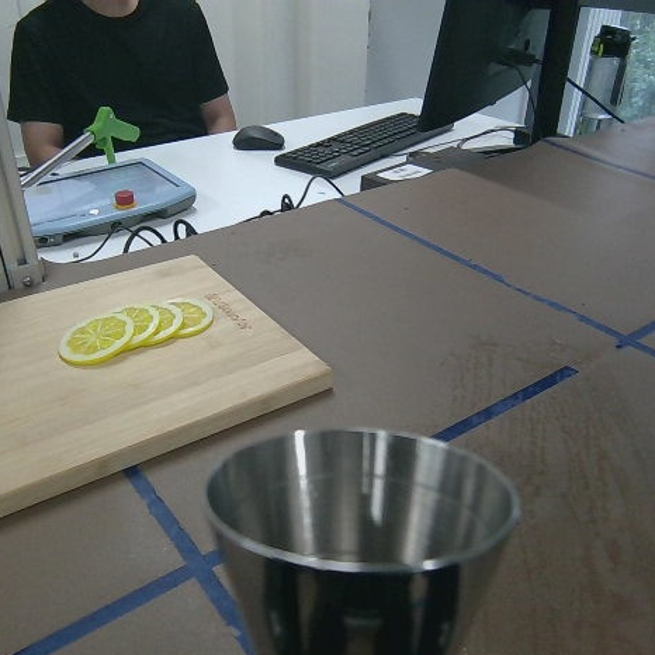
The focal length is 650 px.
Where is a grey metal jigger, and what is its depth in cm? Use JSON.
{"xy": [361, 537], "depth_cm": 13.5}
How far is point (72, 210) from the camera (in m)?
0.993
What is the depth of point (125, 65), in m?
1.504
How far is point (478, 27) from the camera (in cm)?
92.7
